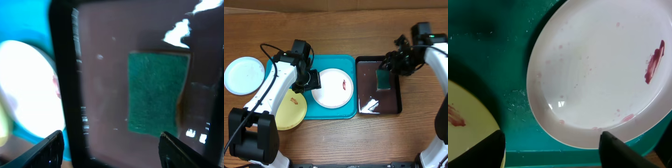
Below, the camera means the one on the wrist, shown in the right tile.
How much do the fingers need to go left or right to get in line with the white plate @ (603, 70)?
2.2in to the right, more or less.
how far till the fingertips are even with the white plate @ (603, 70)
Around 3.4in forward.
